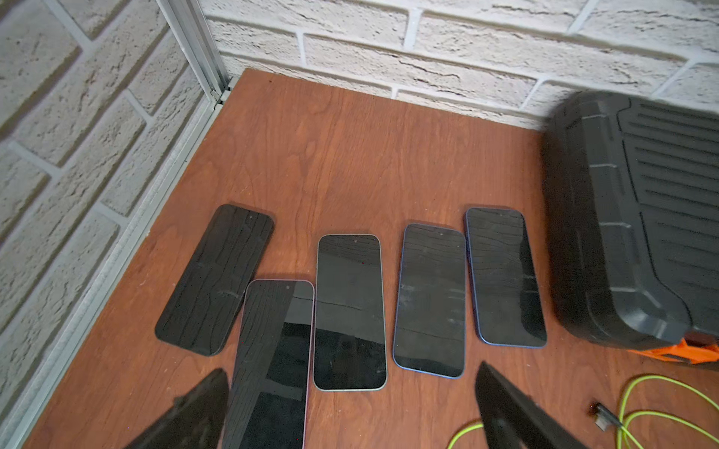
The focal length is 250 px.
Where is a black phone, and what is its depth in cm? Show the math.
Pixel: (428, 350)
Edges: (397, 297), (465, 303)
Apparent size = sqrt((465 - 397)**2 + (303 - 297)**2) = 68 px
Physical size ~ 7.3 cm
Depth = focal length * physical size / apparent size = 250 * 7.3 / 68 = 26.8 cm
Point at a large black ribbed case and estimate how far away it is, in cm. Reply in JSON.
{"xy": [630, 152], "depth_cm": 27.9}
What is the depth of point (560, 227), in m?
0.294
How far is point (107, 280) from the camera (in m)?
0.294
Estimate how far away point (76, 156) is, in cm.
25.1
